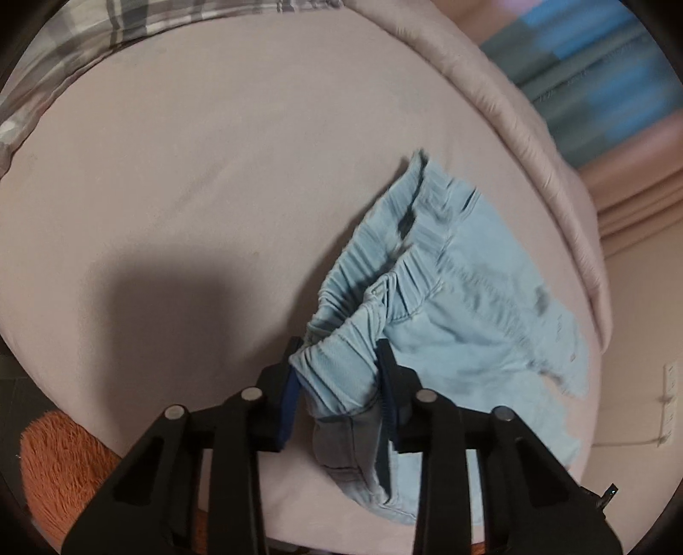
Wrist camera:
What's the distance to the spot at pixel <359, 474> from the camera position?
9.5 centimetres.
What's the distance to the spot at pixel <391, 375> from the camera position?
Close to 9.1 centimetres.
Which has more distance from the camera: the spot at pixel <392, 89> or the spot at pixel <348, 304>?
I think the spot at pixel <392, 89>.
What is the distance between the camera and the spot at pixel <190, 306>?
Maybe 10.6 centimetres.
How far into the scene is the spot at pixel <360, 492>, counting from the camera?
Looks like 9.7 centimetres.
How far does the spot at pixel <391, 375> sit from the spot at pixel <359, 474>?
Around 5.5 centimetres, point to point.
